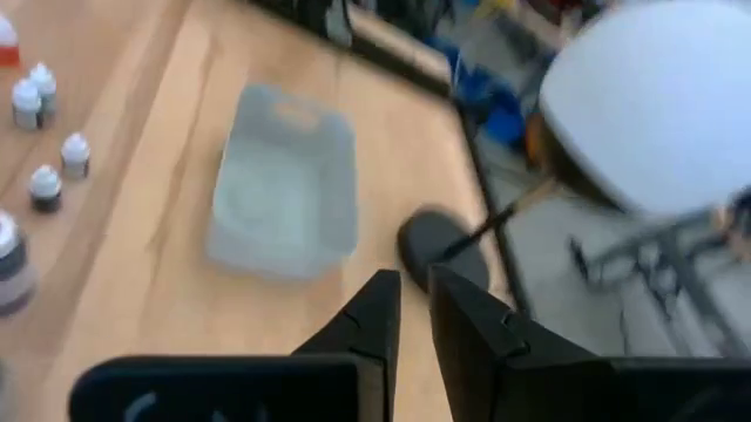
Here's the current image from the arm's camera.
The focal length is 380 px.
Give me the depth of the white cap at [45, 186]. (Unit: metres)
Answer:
0.289 meters.
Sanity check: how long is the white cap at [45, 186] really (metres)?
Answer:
0.025 meters.
